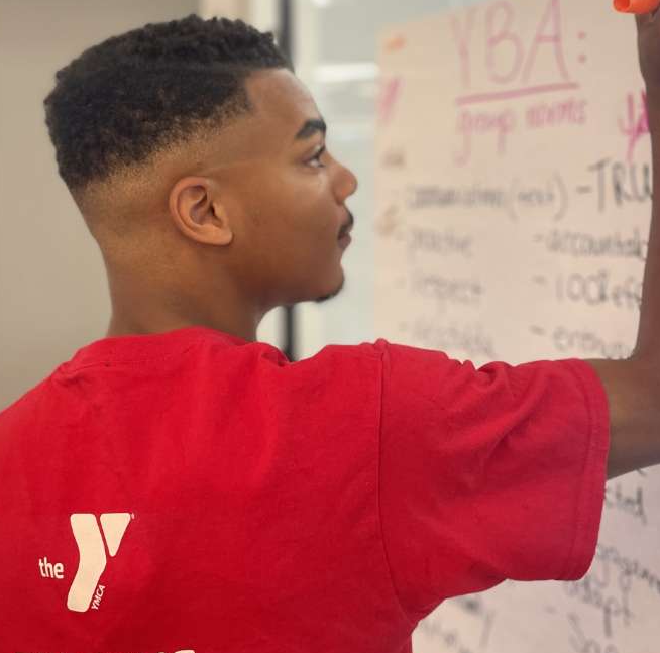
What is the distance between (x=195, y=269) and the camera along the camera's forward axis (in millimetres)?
755

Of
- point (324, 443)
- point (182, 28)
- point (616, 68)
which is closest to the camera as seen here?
point (324, 443)

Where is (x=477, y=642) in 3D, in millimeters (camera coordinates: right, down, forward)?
(167, 356, 1195)

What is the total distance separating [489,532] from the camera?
2.11 feet

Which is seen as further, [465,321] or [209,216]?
[465,321]

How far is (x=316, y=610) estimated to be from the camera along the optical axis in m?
0.67

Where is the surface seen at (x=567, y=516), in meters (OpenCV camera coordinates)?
(0.15, 0.12, 0.65)

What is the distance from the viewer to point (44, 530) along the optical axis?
714 millimetres

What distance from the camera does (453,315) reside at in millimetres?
1219

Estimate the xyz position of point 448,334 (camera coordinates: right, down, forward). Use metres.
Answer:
(0.14, 0.01, 1.23)

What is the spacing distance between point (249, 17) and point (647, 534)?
1220 mm

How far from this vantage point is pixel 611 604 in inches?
38.8

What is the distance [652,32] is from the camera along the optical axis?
771mm

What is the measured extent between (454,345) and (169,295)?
529 mm

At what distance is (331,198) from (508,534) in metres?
0.28

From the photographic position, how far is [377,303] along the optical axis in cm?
138

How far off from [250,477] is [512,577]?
0.18 metres

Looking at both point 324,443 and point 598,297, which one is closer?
point 324,443

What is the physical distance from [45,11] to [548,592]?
0.89 m

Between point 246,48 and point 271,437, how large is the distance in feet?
0.94

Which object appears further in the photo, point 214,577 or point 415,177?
point 415,177

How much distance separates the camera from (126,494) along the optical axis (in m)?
0.68

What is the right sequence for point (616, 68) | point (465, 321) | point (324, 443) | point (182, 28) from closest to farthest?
point (324, 443) → point (182, 28) → point (616, 68) → point (465, 321)
